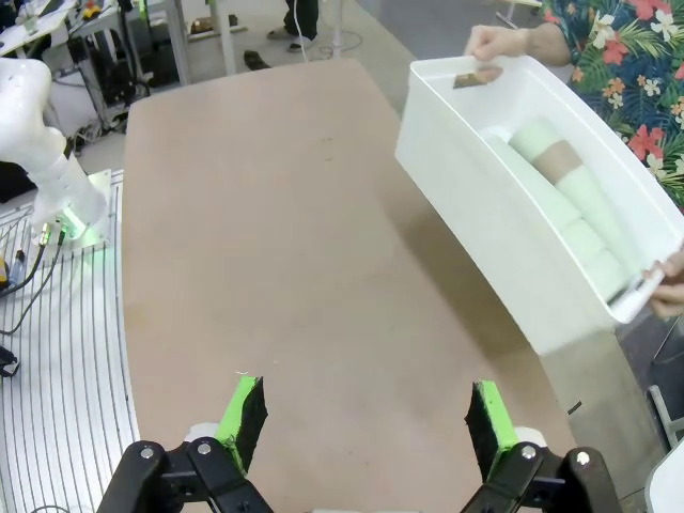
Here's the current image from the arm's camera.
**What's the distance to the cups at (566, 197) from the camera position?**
46.0 cm

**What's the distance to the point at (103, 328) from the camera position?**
66.6 cm

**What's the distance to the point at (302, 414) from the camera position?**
48.9 cm

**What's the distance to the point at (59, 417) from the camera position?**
56.5 cm

